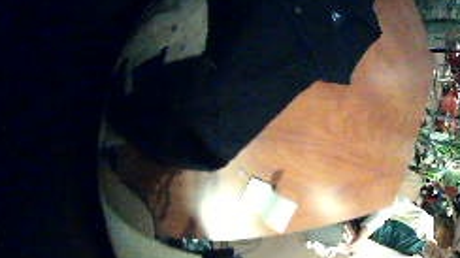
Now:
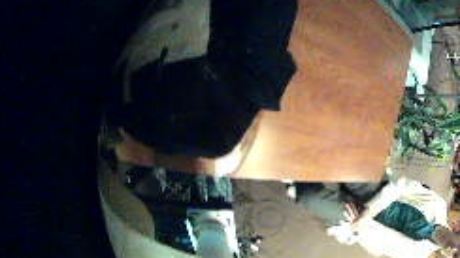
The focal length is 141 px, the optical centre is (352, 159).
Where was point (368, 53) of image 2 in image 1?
[412, 77]
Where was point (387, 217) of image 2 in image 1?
[381, 236]
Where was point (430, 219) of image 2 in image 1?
[421, 236]
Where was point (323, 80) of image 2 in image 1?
[381, 100]
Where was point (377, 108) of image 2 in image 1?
[407, 135]
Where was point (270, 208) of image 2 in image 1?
hidden
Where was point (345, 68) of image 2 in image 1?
[397, 90]
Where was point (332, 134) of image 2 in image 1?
[375, 166]
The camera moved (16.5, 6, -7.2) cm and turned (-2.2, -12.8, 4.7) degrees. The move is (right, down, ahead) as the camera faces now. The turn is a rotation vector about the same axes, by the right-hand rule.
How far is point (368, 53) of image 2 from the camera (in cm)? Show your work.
Same point in image 1: (412, 77)
Lens distortion: too large to triangulate
Depth ≈ 35.2 cm
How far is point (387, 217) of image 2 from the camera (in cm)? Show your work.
Same point in image 1: (381, 236)
Lens distortion: too large to triangulate
Depth ≈ 81.9 cm
